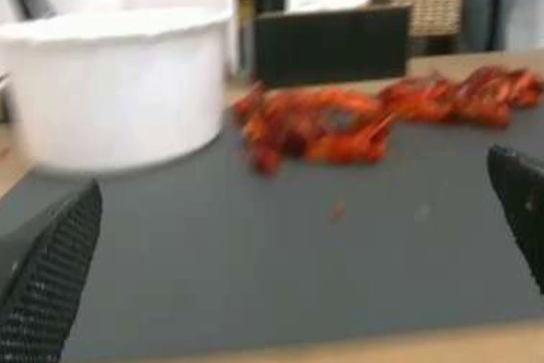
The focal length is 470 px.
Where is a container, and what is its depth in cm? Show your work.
Position in the image: (118, 91)
Edges: (13, 98), (222, 84)
Size in pixels = sqrt((222 - 13)^2 + (98 - 84)^2) = 209 px
Actual size: about 17.9 cm
Depth = focal length * actual size / size in pixels = 470 * 17.9 / 209 = 40.3 cm
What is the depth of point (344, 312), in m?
0.217
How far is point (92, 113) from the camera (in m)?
0.370
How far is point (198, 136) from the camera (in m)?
0.425
